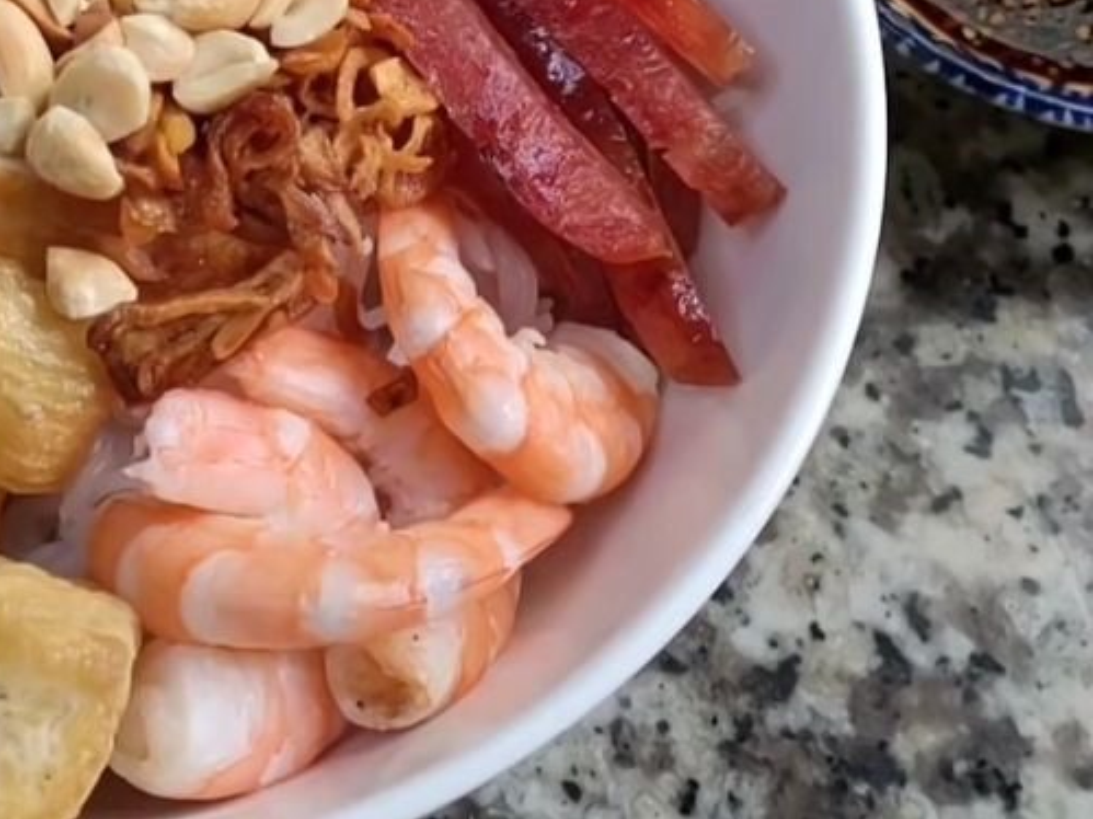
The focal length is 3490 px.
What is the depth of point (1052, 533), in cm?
47.7
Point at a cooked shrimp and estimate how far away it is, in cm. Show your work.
Position in the image: (309, 568)
Edge pixels: (95, 577), (568, 524)
Span in pixels = √((568 − 95)² + (577 − 524)²) = 476 px
Real span ≈ 5.2 cm
Depth = focal length × real span / span in pixels = 3490 × 5.2 / 476 = 38.1 cm
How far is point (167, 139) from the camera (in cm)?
39.9
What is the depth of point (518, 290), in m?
0.42
